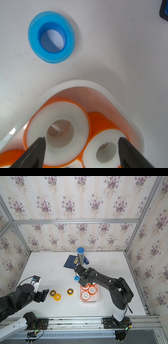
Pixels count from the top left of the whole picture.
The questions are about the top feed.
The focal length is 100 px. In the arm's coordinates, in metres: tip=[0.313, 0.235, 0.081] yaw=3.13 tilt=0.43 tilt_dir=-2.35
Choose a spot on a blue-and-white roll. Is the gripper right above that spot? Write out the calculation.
Blue-and-white roll: at (51, 37)
Where the gripper would land: (75, 130)
Gap right in the picture ≈ -0.021 m
Gap up in the picture ≈ 0.105 m
Picture right, in the arm's axes = (cos(yaw), sin(yaw)) = (cos(3.13), sin(3.13)) = (-1.000, 0.012)
Picture up, in the arm's axes = (-sin(yaw), cos(yaw)) = (-0.012, -1.000)
Move = gap right × picture right + gap up × picture up = -0.021 × (-1.000, 0.012) + 0.105 × (-0.012, -1.000) = (0.020, -0.105) m
Goal = tip + move = (0.313, 0.235) + (0.020, -0.105) = (0.333, 0.130) m
Length of the move = √(0.020² + (-0.105)²) = 0.107 m
Lined up (within 0.02 m)? 0.107 ≥ 0.02, so no
